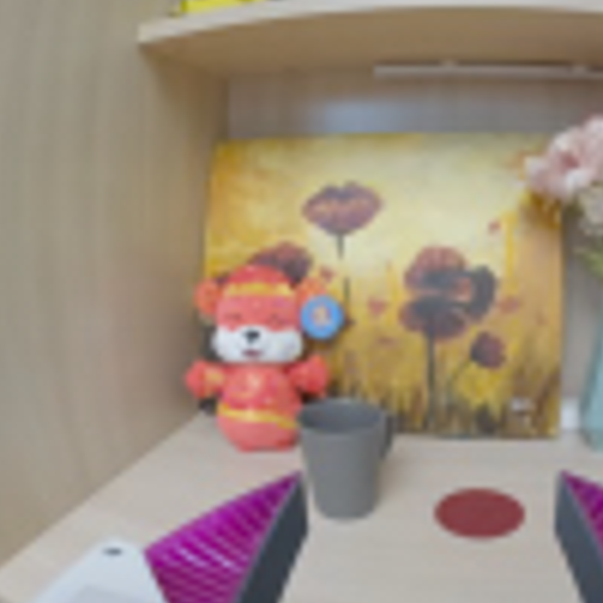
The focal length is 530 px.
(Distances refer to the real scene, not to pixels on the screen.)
The straight-line distance between the point at (141, 51) and the point at (250, 455) is 51 centimeters.
The depth of the point at (370, 99) is 72 centimeters.
The depth of the point at (250, 431) is 63 centimeters.
The z-distance from the camera to the point at (497, 322) is 63 centimeters.
